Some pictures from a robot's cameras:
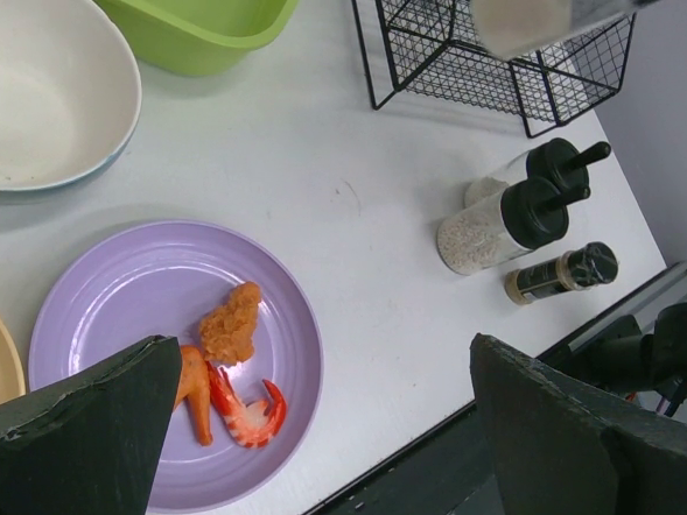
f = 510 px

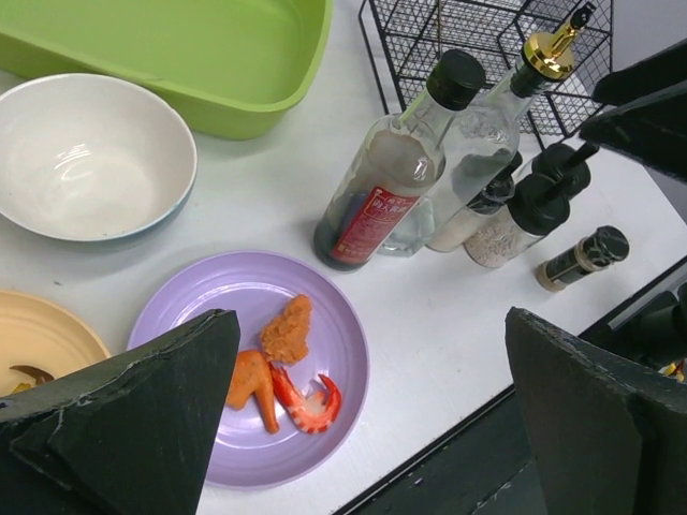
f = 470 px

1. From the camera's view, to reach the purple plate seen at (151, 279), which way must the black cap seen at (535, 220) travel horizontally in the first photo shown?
Left
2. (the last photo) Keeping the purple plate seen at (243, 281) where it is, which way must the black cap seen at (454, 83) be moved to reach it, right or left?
Left
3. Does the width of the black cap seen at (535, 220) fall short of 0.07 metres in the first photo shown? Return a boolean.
True
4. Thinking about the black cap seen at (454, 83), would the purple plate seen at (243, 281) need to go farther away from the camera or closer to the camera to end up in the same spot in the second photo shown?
Closer
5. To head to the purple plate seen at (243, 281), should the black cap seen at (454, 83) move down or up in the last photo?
Down
